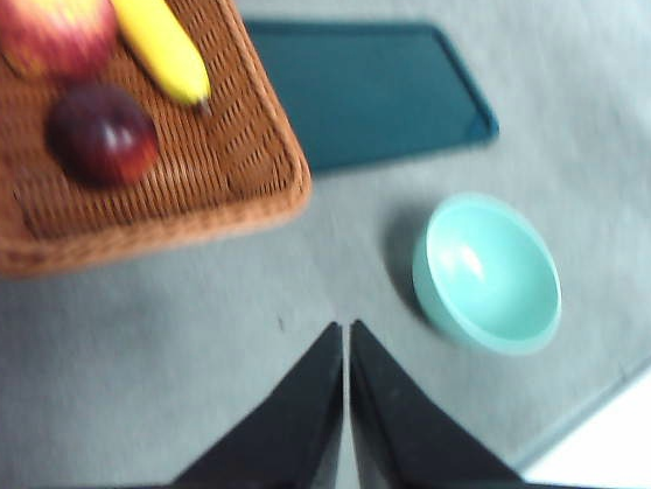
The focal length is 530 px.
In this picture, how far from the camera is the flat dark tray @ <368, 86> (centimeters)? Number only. 50.4
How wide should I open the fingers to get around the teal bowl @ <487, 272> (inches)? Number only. 4.8
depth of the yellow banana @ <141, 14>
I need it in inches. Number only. 14.3
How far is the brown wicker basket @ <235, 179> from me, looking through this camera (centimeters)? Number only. 37.8
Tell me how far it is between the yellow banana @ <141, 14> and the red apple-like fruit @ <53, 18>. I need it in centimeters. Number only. 6.9
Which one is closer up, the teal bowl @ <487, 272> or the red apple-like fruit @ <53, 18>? red apple-like fruit
